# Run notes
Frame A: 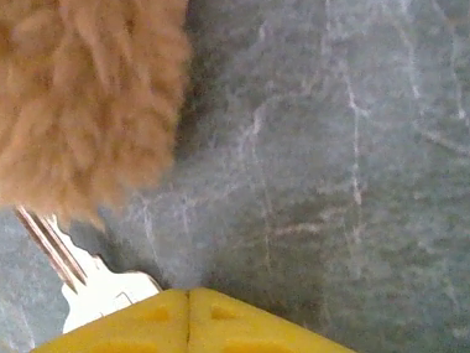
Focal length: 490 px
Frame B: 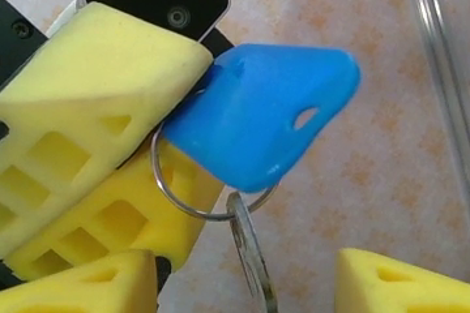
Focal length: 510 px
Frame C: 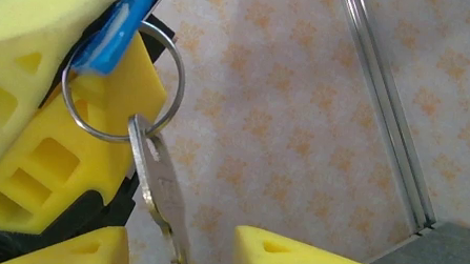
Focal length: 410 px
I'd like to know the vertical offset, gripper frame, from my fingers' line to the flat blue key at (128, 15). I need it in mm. Looks like 53 mm up.
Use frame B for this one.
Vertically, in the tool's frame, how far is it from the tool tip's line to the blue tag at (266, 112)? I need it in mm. 39 mm up in the wrist view.
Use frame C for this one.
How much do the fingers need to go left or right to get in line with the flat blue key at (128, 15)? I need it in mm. It's 9 mm to the left.
